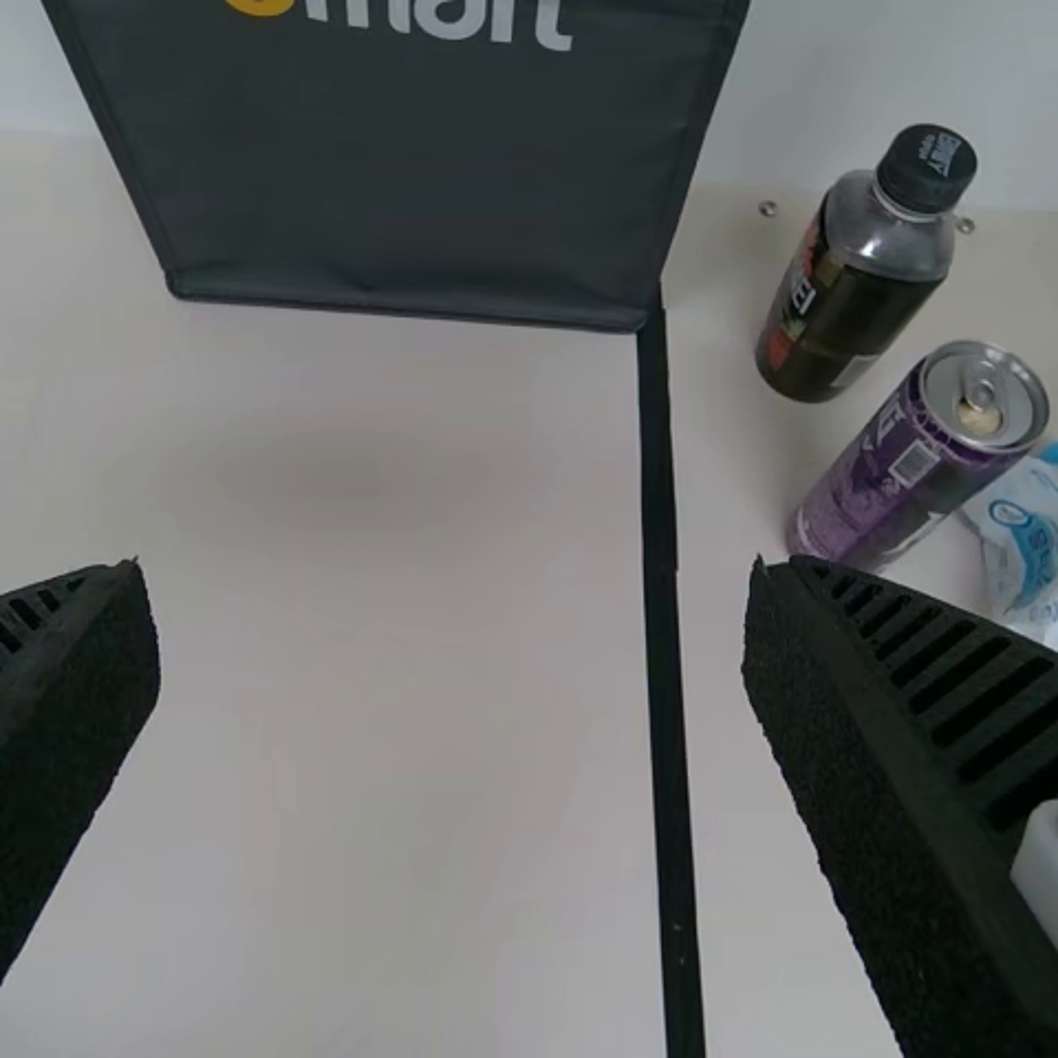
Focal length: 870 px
Does the dark bottle measure less than 100 mm from side to side?
yes
The dark bottle length? Tell me briefly.
165 mm, roughly.
What depth would a depth sensor at the camera report for the purple can? Answer in a sentence.
Its depth is about 367 mm.
What depth does the camera see the dark bottle at? Tell me briefly.
Around 430 mm.
